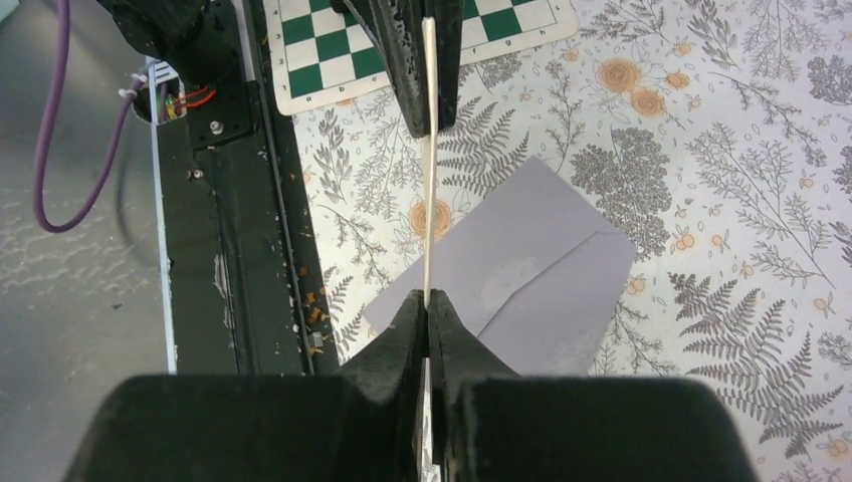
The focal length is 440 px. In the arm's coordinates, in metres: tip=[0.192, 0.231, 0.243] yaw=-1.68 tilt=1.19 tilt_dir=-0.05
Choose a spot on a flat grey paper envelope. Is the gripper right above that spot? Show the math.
Flat grey paper envelope: pixel (543, 271)
Where the gripper would land: (468, 352)
Error right in the image ≈ 0.068 m
Error up in the image ≈ 0.068 m
Image right, in the arm's axes = (cos(yaw), sin(yaw)) = (cos(-1.68), sin(-1.68)) = (-0.109, -0.994)
Image up, in the arm's axes = (-sin(yaw), cos(yaw)) = (0.994, -0.109)
Move = error right · image right + error up · image up = 0.068 · (-0.109, -0.994) + 0.068 · (0.994, -0.109) = (0.060, -0.075) m
Goal = tip + move = (0.192, 0.231) + (0.060, -0.075) = (0.252, 0.156) m
Length of the move = √(0.060² + (-0.075)²) = 0.096 m
Lined up (within 0.02 m)? 0.096 ≥ 0.02, so no
